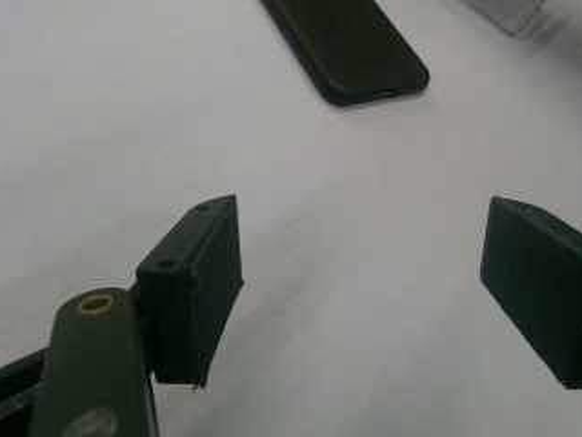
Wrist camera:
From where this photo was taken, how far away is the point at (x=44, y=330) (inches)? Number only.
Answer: 5.2
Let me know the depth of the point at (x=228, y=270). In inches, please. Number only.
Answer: 3.7
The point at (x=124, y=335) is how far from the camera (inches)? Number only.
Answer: 2.5
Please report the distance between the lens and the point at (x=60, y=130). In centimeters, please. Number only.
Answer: 17.0
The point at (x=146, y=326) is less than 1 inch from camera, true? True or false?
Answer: false
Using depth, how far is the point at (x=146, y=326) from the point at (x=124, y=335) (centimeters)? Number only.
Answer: 0.8
